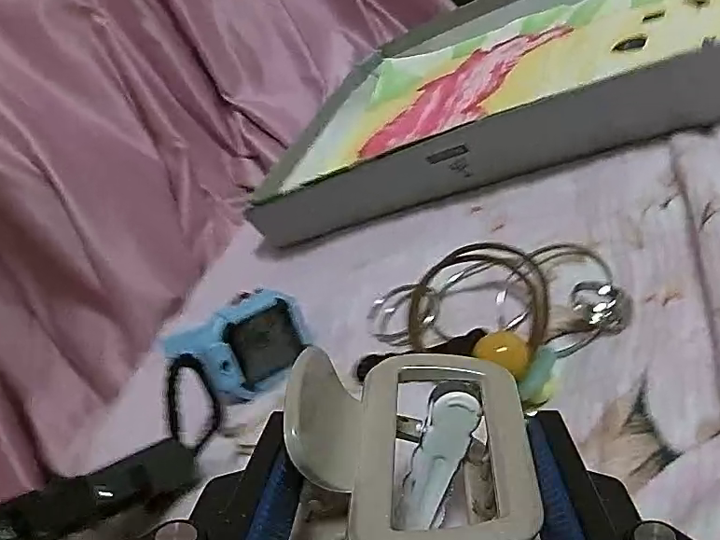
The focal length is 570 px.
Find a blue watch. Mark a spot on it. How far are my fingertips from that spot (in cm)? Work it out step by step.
Where the fingertips would meet: pixel (412, 438), depth ~ 12.9 cm
Blue watch: pixel (245, 348), depth ~ 24.4 cm
Ahead = object depth - fingertip depth = 24.4 - 12.9 = 11.5 cm
Right of the fingertips ~ -7.2 cm
Down from the fingertips ~ -0.7 cm
Total distance = sqrt(ahead**2 + right**2 + down**2) = sqrt(11.5**2 + (-7.2)**2 + (-0.7)**2) = 13.6 cm
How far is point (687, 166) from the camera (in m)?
0.178
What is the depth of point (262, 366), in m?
0.243
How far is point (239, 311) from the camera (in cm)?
24.9
